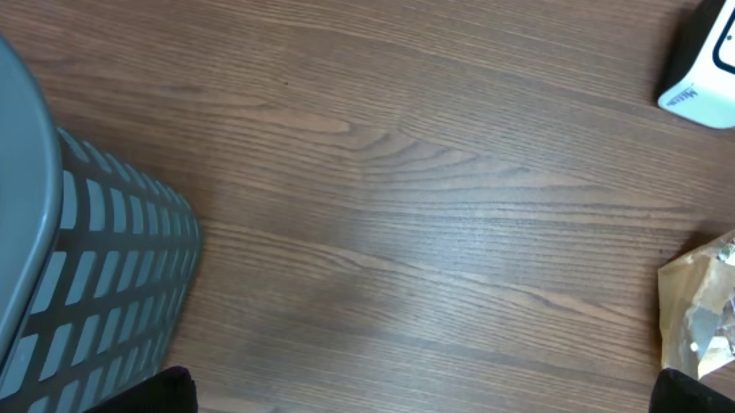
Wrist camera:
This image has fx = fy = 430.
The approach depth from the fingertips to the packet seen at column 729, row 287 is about 28.3cm.
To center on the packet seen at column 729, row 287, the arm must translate right.
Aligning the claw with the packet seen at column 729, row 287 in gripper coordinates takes 30.3cm right and 15.2cm down.
